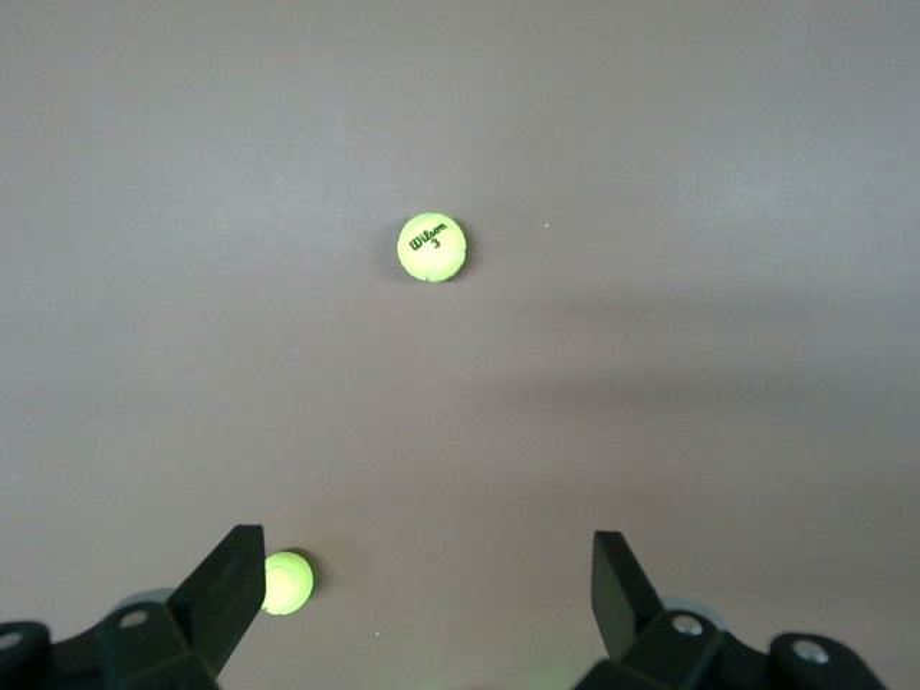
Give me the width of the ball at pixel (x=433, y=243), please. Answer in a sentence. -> Width-wise, the ball at pixel (x=433, y=243) comes in at 6.6 cm.
